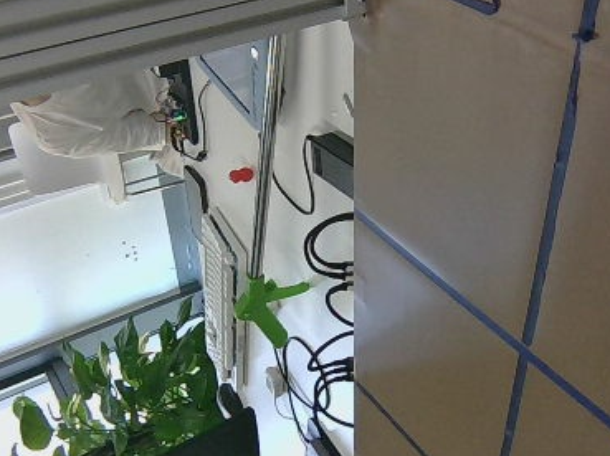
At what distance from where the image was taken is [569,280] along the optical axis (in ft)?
1.718

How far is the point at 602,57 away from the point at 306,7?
23.0cm

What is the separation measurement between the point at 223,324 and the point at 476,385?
2.751 ft

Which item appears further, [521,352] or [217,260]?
[217,260]

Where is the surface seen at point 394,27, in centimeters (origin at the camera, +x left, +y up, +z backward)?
(-6.9, 15.5, -60.4)

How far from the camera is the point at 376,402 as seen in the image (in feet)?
2.840

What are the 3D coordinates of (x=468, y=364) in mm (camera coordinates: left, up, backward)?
(-144, -120, -668)

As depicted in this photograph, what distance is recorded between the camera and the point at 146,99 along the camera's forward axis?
1635 millimetres

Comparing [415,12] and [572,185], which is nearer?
[572,185]

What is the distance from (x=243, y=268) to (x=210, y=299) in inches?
7.27

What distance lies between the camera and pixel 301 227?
1.060m

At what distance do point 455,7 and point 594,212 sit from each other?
6.71 inches

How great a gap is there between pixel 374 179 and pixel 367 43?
0.412 ft

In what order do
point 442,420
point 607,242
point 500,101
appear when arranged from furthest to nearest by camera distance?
point 442,420
point 500,101
point 607,242

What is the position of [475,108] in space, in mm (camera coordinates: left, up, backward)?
(-121, 85, -553)

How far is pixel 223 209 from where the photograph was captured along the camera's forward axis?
4.343ft

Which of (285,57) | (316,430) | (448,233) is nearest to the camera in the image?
(448,233)

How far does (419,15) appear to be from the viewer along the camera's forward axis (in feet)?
1.881

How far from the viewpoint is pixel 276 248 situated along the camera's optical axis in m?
1.176

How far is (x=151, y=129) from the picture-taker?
1.650 metres

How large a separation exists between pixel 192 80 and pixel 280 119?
0.298m

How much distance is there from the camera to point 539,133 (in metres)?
0.504

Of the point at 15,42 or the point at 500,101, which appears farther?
the point at 500,101
